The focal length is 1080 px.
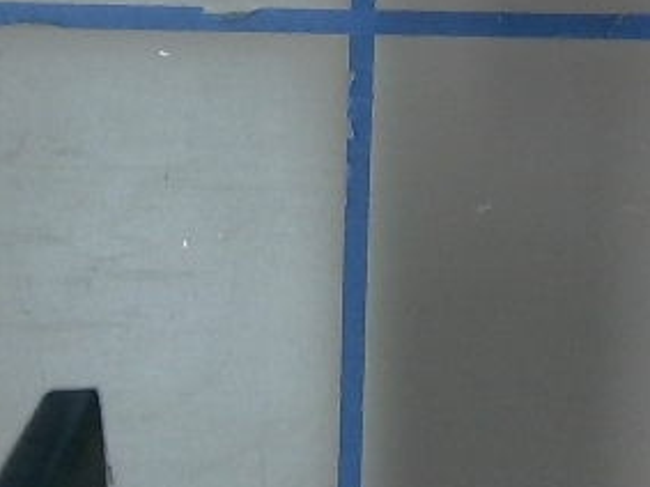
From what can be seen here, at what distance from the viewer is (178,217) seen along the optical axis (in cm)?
44.7

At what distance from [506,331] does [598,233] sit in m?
0.056

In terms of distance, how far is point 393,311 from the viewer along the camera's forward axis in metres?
0.451

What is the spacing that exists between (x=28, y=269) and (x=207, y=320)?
3.07 inches

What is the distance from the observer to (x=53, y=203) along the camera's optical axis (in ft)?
1.472

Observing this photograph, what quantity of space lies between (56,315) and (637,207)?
0.245 m

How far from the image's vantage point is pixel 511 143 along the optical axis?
1.413 ft

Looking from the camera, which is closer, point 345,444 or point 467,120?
point 467,120

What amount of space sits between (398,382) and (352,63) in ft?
0.445

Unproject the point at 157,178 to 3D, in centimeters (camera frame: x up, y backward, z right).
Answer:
(2.7, -44.3, -6.9)

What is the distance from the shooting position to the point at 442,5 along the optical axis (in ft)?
1.376

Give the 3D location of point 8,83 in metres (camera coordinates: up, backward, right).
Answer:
(0.065, -0.438, -0.129)

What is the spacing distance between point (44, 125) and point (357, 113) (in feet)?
0.421

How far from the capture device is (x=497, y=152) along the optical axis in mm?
432

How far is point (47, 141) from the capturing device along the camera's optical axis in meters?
0.442

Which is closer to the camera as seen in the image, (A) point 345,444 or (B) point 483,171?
(B) point 483,171

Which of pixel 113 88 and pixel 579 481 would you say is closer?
pixel 113 88

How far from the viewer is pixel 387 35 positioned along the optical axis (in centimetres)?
42.3

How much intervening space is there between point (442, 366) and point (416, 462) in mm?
44

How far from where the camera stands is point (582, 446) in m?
0.460

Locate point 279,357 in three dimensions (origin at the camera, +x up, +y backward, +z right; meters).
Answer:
(-0.047, -0.459, -0.019)
